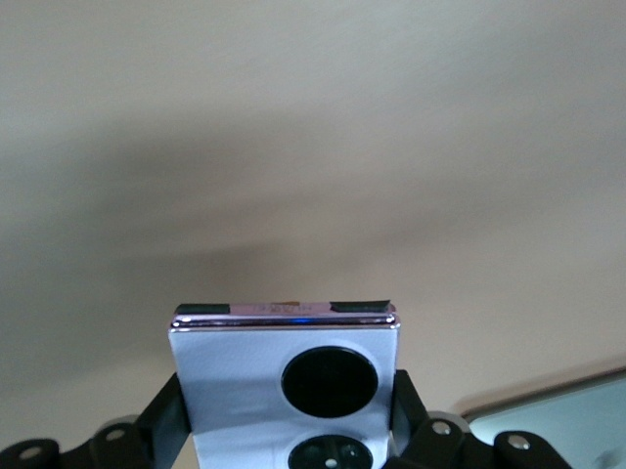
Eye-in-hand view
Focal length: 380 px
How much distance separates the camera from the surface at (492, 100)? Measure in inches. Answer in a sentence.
I'd estimate 9.3 inches.
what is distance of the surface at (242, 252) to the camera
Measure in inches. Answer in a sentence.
I'd say 9.7 inches.
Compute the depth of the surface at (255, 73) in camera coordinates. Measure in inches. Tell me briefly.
Looks like 8.3 inches.
